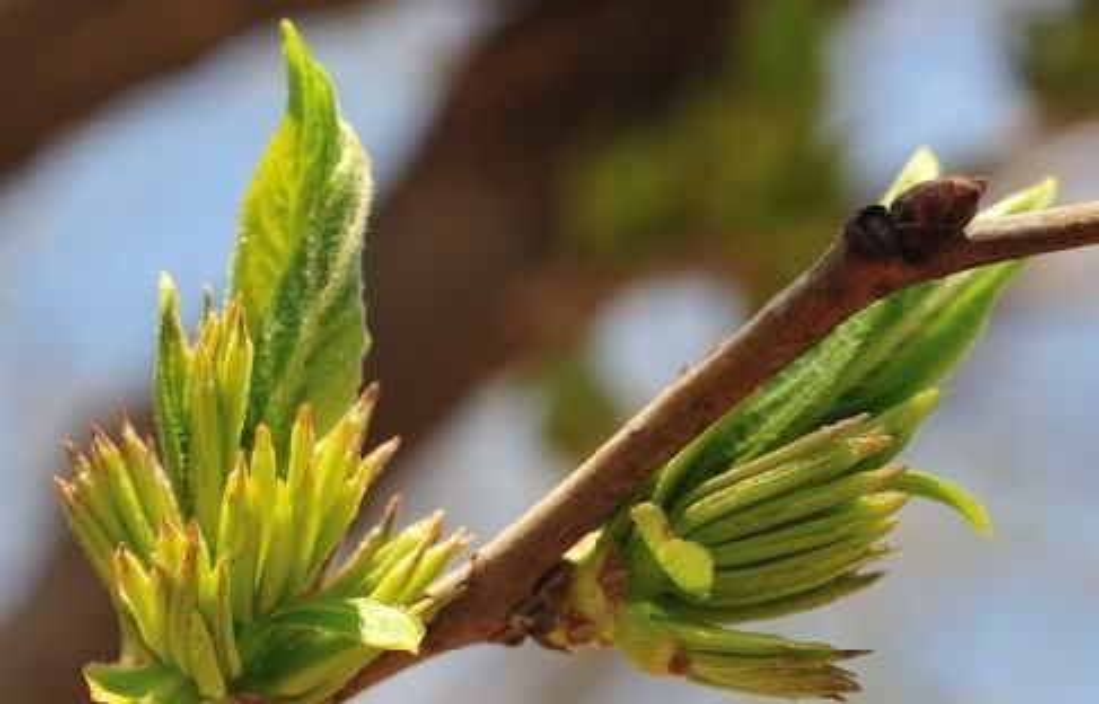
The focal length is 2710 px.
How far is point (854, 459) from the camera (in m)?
0.140
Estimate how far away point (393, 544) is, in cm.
14.3
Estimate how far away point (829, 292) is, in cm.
13.1
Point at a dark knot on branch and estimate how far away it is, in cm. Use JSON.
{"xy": [917, 220], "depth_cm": 12.9}
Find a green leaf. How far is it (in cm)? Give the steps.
Position in the image: (303, 253)
Endpoints: (280, 447), (299, 37)
Size in pixels = √((299 − 280)² + (447 − 37)²) = 410 px
Real size ≈ 2.3 cm
Depth = focal length × real size / size in pixels = 2710 × 2.3 / 410 = 15.2 cm
